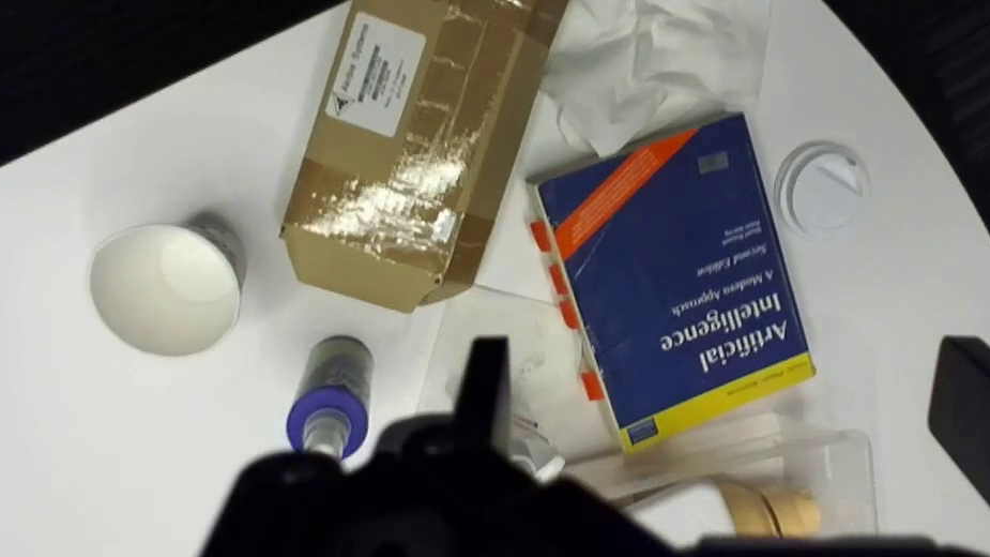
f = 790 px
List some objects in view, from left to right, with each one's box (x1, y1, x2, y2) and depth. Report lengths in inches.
white paper cup: [89, 221, 245, 357], 23.1 in
blue book: [532, 115, 814, 452], 25.2 in
clear plastic container: [565, 415, 878, 537], 28.9 in
white plastic lid: [776, 141, 869, 235], 27.5 in

